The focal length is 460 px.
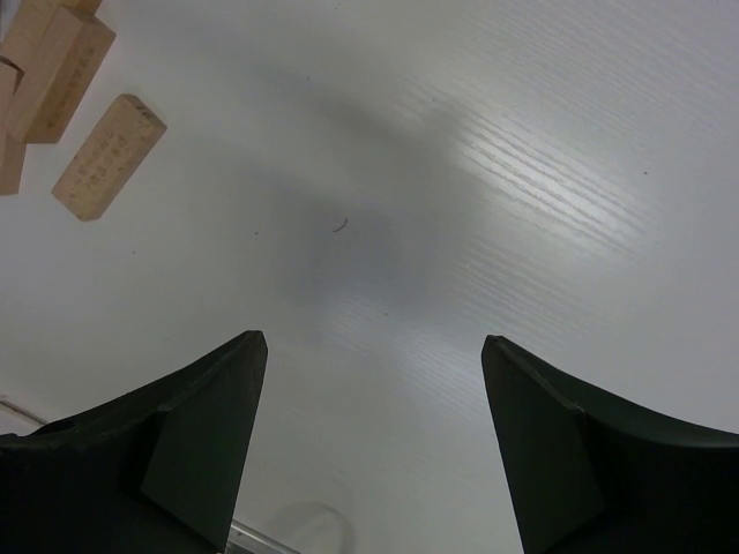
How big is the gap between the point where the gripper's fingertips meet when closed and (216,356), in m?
0.050

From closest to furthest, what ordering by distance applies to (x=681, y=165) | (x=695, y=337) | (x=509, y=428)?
(x=509, y=428), (x=681, y=165), (x=695, y=337)

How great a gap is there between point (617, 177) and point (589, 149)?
2.1cm

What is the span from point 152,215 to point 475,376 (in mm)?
216

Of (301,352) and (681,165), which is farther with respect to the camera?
(301,352)

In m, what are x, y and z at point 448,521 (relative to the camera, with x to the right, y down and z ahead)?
(0.049, 0.164, 0.310)

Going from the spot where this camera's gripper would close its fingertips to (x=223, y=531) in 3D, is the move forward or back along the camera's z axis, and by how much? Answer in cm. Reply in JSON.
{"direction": "back", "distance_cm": 3.7}

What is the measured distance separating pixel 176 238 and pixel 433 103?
16.8cm

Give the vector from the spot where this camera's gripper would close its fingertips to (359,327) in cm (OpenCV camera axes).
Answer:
(-0.8, 0.5, 12.5)

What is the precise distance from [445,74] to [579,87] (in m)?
0.066

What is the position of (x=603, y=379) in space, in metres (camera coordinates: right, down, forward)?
(0.133, 0.057, 0.265)

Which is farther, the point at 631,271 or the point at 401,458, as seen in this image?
the point at 401,458

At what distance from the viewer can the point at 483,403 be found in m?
0.280

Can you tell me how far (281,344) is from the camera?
0.931ft

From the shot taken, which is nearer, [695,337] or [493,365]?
[493,365]

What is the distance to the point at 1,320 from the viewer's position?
0.994 feet

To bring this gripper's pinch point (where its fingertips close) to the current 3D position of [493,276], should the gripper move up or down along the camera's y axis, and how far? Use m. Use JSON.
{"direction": "up", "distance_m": 0.025}

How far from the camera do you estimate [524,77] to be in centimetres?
22.3

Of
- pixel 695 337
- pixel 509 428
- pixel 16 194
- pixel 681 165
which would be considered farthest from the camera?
pixel 16 194

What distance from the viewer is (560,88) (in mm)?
223

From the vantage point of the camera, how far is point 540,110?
22.7 centimetres

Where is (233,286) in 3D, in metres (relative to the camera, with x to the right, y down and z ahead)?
(-0.088, 0.003, 0.276)

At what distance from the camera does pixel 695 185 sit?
0.228 metres

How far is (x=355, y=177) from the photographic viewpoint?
248 millimetres

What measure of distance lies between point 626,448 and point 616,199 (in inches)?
8.02

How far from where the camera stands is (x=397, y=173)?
24.5 centimetres
